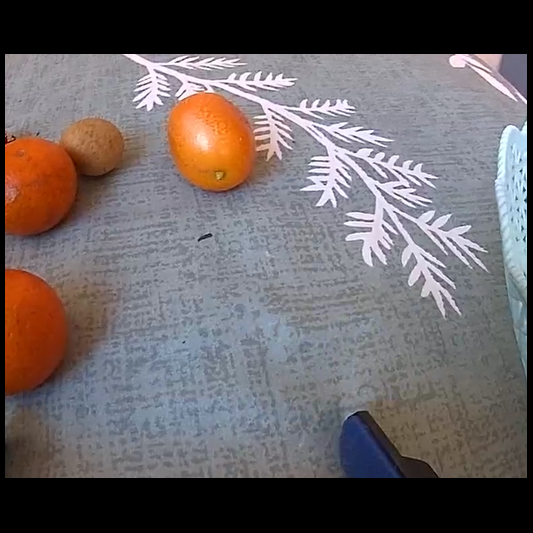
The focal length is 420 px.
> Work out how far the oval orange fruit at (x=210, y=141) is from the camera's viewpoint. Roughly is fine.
15 cm
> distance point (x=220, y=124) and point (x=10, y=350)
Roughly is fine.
11 cm
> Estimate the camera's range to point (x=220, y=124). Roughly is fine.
15 cm
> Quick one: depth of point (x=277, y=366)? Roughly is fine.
12 cm
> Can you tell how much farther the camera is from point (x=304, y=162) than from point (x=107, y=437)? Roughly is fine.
9 cm
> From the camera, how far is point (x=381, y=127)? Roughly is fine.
22 cm
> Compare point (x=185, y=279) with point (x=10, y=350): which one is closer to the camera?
point (x=10, y=350)
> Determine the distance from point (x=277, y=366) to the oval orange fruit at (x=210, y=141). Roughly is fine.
8 cm
